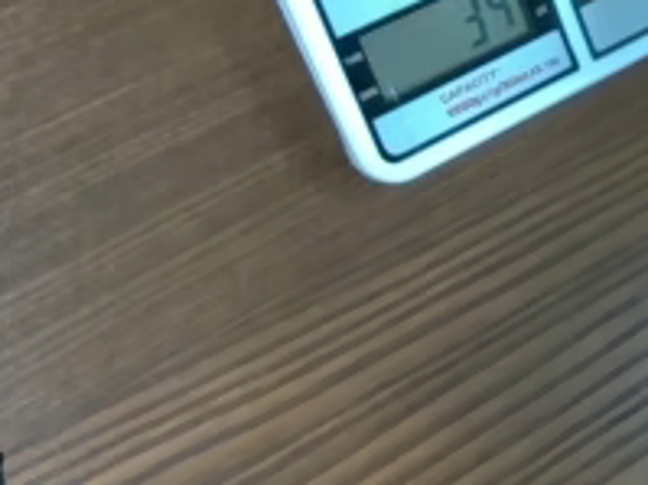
Q: If you measured straight from the point at <411, 196> to the point at <402, 288> with a ruler, what would you get in inches?
A: ~1.1 inches
Q: Measure how far the point at <548, 102> and the point at <467, 336> are from each other. Report lengths in inches.
A: ~2.9 inches
Q: So how far is the point at <226, 310> from the point at <190, 63> in inches?
A: ~2.7 inches
Q: What's the depth to the point at <548, 102> in inches?
A: ~12.1 inches
Q: What's the range from the camera to the point at <226, 310> in inches?
A: ~12.0 inches
Q: How far off is the point at <467, 336> from whoever took this picture in inches?
A: ~12.6 inches
Q: How far away from the viewer does the point at <340, 229> sit in inches?
A: ~12.2 inches
